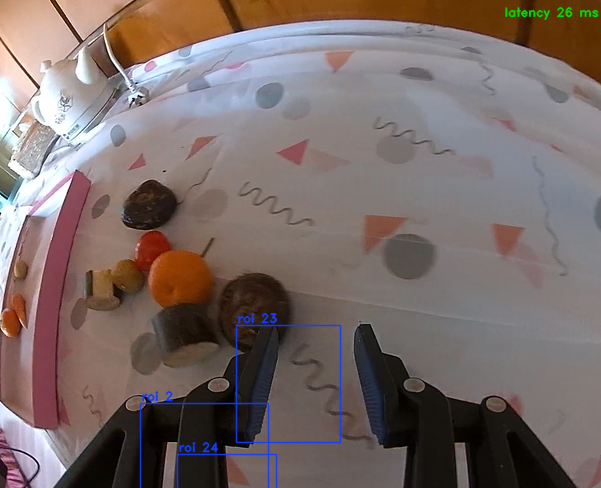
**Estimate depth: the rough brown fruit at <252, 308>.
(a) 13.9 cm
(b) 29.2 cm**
(a) 13.9 cm

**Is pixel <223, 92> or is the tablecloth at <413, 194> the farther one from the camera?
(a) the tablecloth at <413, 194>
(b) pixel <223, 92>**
(b) pixel <223, 92>

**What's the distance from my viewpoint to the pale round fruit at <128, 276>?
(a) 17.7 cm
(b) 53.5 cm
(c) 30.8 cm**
(a) 17.7 cm

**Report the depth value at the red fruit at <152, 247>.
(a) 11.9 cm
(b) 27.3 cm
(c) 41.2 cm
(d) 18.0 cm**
(d) 18.0 cm

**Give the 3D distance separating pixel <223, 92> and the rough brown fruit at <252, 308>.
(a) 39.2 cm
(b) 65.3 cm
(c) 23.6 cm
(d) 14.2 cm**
(c) 23.6 cm

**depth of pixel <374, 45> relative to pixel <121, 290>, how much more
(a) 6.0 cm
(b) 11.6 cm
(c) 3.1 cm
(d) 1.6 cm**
(a) 6.0 cm

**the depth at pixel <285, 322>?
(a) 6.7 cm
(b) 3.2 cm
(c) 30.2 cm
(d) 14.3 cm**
(d) 14.3 cm

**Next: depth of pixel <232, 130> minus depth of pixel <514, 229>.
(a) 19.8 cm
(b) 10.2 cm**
(b) 10.2 cm

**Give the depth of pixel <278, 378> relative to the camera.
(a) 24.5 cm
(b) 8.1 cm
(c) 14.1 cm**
(c) 14.1 cm

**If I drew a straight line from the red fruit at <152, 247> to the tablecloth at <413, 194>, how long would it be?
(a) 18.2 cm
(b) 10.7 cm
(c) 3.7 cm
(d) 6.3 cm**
(a) 18.2 cm

